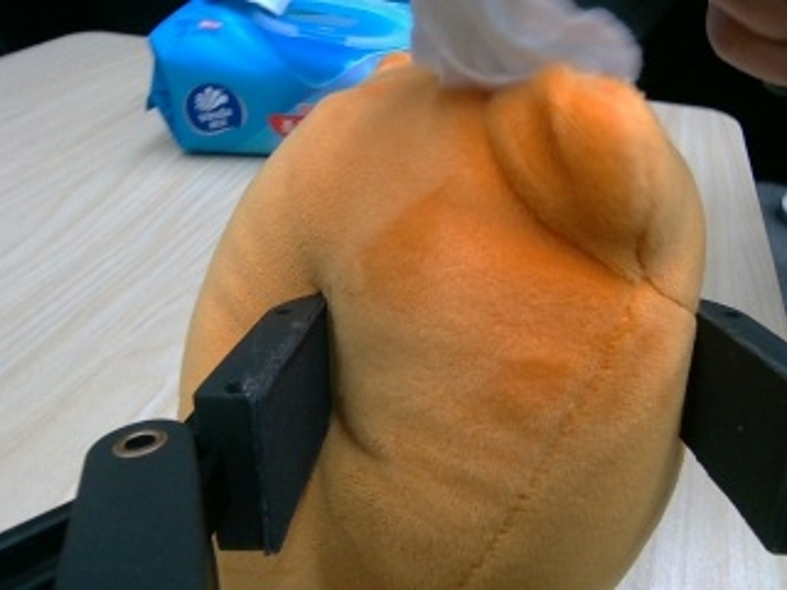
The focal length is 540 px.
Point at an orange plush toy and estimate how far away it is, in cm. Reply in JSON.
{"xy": [473, 320], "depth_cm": 7.5}
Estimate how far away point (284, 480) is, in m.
0.07
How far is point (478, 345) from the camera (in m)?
0.07
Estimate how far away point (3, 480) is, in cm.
16.7
